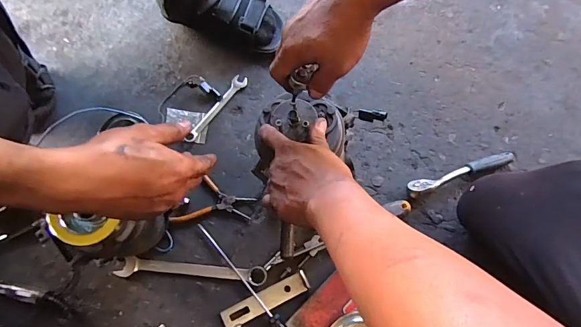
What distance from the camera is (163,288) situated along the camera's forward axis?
0.624 meters

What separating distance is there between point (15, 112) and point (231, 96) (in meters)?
0.387

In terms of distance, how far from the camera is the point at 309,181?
37.8 centimetres

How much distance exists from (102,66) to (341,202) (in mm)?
651

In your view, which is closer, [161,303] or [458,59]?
[161,303]

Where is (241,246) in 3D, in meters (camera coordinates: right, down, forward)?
(-0.084, 0.144, 0.644)

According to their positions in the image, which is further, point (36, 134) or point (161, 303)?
point (36, 134)

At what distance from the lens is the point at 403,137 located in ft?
2.321

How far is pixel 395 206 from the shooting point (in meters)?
0.632

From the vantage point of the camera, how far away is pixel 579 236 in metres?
0.436

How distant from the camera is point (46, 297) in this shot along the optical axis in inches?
24.20

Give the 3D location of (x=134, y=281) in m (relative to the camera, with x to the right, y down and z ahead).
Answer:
(-0.261, 0.197, 0.625)

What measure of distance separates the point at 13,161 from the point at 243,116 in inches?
18.78

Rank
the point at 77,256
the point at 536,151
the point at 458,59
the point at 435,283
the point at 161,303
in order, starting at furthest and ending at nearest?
1. the point at 458,59
2. the point at 536,151
3. the point at 161,303
4. the point at 77,256
5. the point at 435,283

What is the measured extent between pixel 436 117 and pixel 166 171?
56.3cm

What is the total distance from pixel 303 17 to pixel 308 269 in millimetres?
407

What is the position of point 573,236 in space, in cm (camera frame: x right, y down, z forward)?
(33.4, 8.6, 44.0)

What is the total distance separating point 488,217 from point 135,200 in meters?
0.475

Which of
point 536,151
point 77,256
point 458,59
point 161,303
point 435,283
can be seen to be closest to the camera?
point 435,283

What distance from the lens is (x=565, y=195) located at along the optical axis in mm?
471

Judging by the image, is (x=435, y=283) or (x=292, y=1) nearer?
(x=435, y=283)

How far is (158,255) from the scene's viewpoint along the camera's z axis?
63.8 centimetres

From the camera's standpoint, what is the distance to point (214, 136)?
27.72 inches
